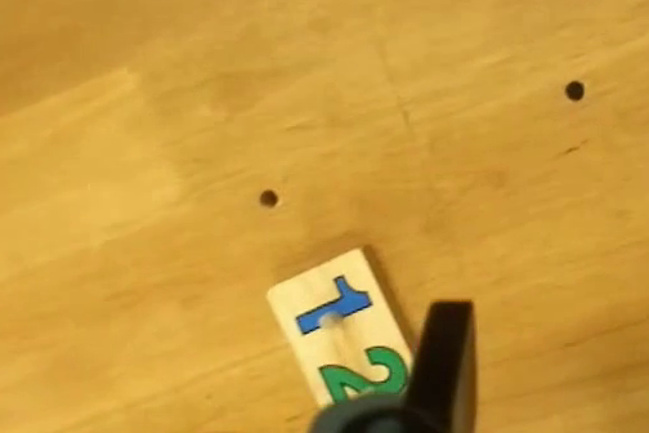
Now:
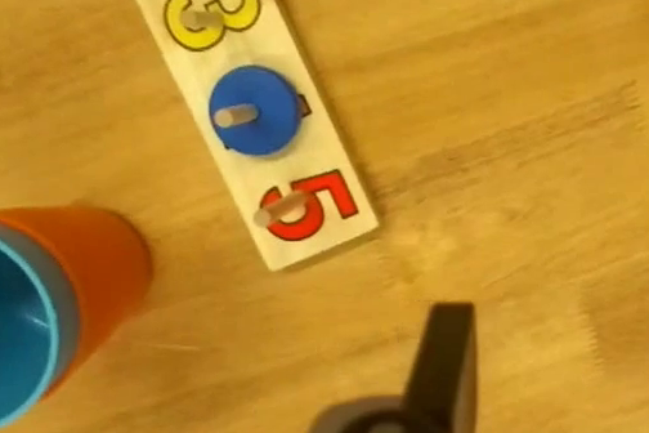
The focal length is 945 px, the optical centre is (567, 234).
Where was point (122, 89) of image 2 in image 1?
out of view
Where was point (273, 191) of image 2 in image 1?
out of view
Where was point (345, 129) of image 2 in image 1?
out of view
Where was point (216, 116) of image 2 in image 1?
out of view
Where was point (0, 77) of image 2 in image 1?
out of view
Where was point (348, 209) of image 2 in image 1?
out of view
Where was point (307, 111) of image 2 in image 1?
out of view
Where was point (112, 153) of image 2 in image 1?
out of view
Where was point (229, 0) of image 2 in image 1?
out of view
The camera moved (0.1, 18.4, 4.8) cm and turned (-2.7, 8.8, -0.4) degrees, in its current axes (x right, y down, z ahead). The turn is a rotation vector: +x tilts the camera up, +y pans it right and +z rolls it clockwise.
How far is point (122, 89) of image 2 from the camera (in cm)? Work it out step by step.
Match in image 1: out of view, so can't triangulate
Estimated depth ~ 41.9 cm
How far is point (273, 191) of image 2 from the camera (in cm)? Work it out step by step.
Match in image 1: out of view, so can't triangulate
Estimated depth ~ 41.8 cm
